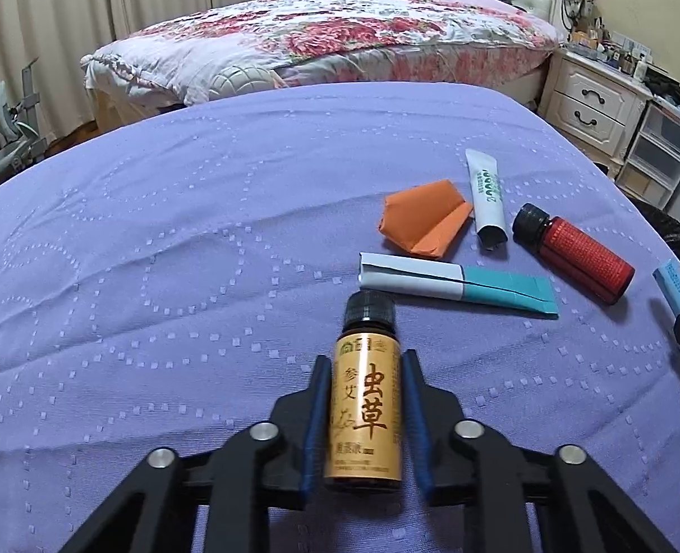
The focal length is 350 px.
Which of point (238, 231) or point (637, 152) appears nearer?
point (238, 231)

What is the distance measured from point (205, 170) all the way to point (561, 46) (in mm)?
1761

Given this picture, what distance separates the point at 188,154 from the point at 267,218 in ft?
0.382

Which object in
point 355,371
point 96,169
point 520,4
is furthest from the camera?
point 520,4

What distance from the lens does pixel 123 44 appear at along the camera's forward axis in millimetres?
765

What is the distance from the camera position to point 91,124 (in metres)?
1.907

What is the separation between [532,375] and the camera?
12.0 cm

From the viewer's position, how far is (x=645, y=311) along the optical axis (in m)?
0.132

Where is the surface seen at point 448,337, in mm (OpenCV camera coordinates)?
(43, 25, 133)

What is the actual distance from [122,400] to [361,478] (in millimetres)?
102

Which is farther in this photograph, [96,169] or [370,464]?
[96,169]

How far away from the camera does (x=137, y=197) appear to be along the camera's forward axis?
20.6 centimetres

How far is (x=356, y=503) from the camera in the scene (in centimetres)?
9.4

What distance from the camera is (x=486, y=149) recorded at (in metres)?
0.230

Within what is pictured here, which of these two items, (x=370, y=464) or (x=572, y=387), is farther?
(x=572, y=387)

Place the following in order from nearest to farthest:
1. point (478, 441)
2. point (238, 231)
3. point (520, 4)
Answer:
1. point (478, 441)
2. point (238, 231)
3. point (520, 4)

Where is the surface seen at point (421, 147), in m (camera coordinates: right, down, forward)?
(0.057, -0.093, 0.230)

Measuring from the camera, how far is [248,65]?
363 mm

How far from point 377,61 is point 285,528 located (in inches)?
26.41

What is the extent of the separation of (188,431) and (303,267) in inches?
3.48

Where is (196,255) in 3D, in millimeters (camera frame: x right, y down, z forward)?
(-74, -11, 167)

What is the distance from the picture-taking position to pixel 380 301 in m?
0.125

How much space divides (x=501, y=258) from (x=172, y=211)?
0.190 metres
